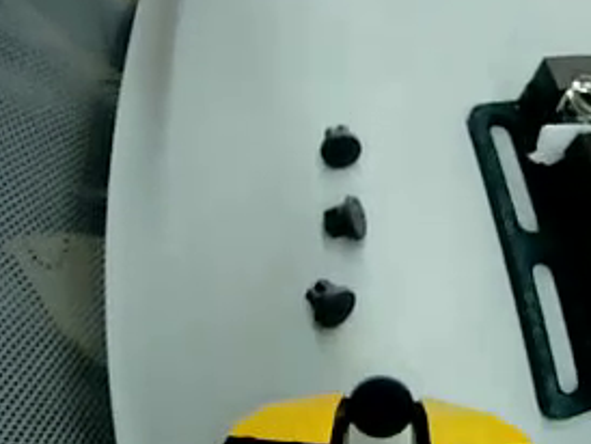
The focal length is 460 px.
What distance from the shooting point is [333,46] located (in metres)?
0.240

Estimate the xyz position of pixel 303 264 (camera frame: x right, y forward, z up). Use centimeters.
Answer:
(0.3, 19.7, -1.8)

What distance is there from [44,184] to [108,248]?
0.054 metres

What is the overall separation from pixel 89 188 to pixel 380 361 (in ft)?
0.597

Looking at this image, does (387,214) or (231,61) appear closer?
(387,214)

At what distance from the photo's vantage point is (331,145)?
0.659 ft

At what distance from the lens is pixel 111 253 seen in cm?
21.2

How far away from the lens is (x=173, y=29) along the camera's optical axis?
0.864 ft

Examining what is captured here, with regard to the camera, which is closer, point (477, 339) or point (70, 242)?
point (477, 339)

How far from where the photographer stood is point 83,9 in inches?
9.93

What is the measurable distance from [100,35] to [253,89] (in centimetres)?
12.4

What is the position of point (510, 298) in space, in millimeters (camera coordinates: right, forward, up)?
(89, 177, -34)

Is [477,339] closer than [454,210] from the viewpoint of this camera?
Yes

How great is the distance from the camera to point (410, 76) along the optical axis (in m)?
0.225

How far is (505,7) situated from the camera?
237mm

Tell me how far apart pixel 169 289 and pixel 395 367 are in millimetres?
103

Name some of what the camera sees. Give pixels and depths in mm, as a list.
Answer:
- rubber stopper (376, 404): 119 mm

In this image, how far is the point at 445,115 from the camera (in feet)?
0.700
